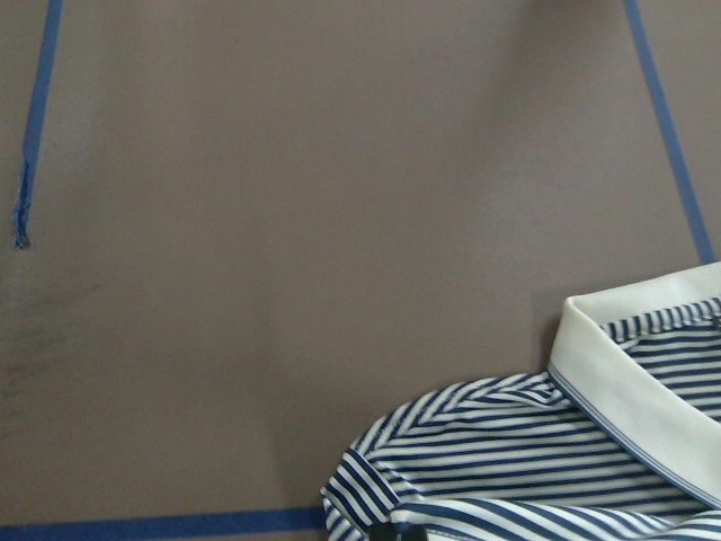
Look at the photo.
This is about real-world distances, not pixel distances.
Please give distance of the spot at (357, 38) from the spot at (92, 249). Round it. 22 centimeters
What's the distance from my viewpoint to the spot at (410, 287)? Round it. 30 centimeters
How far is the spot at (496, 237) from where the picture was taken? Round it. 31 centimeters
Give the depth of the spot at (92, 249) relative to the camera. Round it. 30 centimeters
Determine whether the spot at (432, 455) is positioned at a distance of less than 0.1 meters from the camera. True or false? false
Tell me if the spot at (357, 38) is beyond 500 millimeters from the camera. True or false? false
